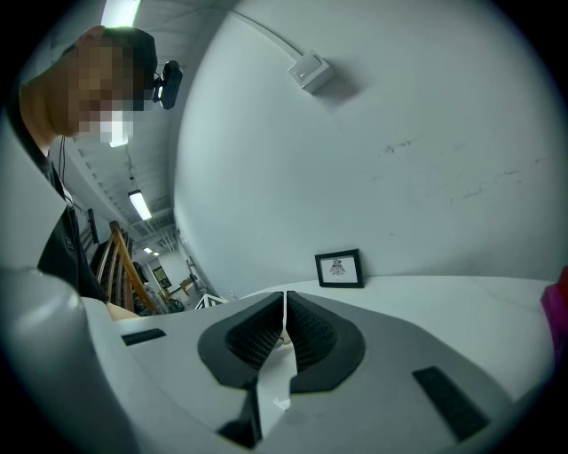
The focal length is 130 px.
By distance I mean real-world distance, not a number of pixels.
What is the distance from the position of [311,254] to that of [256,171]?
1.248 ft

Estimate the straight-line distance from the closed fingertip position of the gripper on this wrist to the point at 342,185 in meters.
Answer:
0.315

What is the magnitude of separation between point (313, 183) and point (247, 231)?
466mm

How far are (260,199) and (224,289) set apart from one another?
1778mm

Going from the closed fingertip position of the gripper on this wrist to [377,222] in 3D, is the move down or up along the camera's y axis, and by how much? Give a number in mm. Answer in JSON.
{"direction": "up", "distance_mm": 66}

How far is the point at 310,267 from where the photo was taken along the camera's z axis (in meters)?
0.507

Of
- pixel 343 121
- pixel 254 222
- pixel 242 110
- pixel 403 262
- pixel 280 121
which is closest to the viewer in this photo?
pixel 343 121

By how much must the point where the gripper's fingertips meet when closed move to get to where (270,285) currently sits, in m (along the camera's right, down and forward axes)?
(-0.077, 0.302, 0.677)

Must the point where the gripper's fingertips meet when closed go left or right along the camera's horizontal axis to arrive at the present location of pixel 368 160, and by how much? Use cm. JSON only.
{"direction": "right", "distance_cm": 20.1}

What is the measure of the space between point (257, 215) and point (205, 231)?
96.4 centimetres

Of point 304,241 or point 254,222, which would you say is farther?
point 254,222

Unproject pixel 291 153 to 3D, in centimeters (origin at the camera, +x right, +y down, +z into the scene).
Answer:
(2.3, -22.3, 37.8)

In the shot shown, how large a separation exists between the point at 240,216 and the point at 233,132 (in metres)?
0.409

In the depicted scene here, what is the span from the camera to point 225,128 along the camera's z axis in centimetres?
51.2

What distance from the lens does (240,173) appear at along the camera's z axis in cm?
56.7

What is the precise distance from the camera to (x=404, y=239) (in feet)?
0.873

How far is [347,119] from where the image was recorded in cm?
24.8

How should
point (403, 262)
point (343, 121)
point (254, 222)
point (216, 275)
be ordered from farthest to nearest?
point (216, 275) > point (254, 222) > point (403, 262) > point (343, 121)

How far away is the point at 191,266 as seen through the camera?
126.57 inches

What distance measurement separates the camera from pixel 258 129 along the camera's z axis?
0.411 metres

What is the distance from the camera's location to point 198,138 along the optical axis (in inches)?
28.01

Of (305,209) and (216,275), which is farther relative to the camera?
(216,275)

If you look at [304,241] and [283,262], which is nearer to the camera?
[304,241]

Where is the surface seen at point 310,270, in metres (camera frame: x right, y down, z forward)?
(0.103, 0.169, 0.512)

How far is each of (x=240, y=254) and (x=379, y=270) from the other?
31.46 inches

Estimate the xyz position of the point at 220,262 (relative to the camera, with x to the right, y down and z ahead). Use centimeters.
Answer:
(-66.5, 36.5, 131.2)

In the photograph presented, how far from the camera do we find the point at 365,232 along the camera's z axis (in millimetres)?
329
